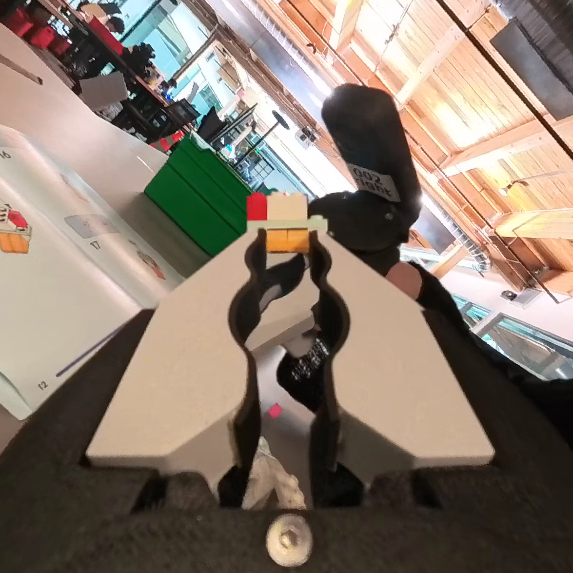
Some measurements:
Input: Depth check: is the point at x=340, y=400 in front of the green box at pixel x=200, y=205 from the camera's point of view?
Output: Yep
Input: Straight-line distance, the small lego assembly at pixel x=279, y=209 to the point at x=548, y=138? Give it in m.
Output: About 4.286 m.
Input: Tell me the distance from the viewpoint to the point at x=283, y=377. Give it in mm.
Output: About 328 mm.
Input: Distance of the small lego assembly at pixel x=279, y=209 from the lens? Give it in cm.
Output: It's 15.2 cm away.
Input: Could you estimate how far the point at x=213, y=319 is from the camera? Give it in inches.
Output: Maybe 3.6 in.
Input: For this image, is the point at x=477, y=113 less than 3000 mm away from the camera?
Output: Nope
